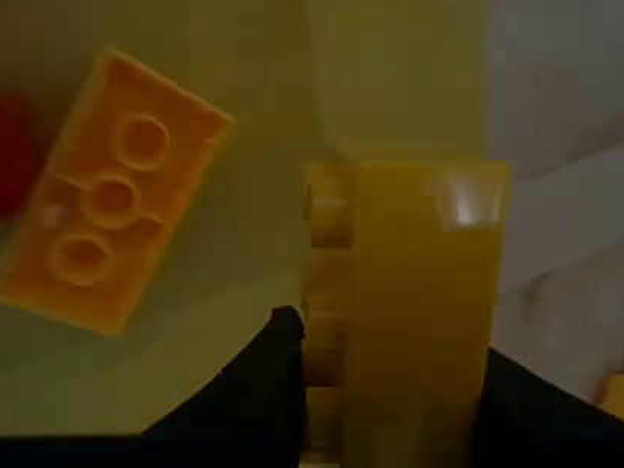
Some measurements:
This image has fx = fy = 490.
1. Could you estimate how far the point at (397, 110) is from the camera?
164 millimetres
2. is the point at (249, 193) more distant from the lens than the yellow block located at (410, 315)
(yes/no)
yes
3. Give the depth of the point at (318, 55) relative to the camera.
149 millimetres
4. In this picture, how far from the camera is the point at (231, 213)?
154 millimetres
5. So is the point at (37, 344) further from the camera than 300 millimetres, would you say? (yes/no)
no
